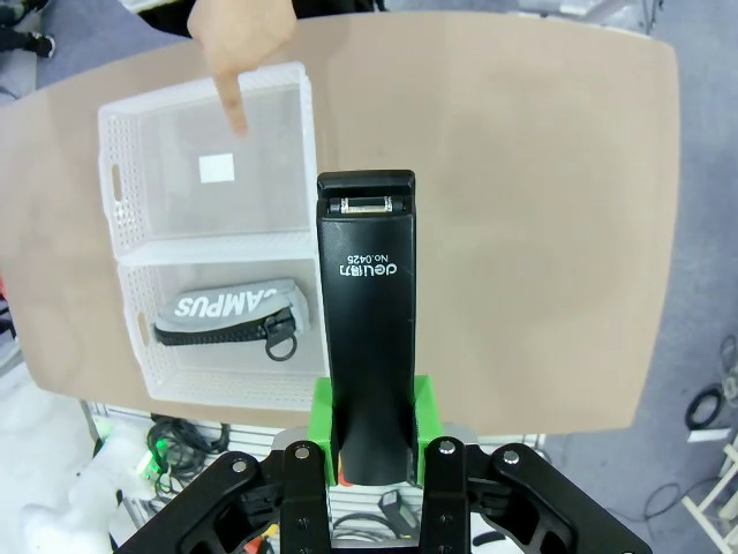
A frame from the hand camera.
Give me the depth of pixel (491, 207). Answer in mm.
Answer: ~503 mm
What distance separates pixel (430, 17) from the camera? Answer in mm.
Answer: ~432 mm
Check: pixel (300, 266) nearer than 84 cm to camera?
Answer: yes
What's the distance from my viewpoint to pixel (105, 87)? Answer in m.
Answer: ~0.485 m
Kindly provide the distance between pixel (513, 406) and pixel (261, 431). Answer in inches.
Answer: ~19.7 in
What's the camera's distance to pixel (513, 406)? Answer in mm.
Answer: ~590 mm
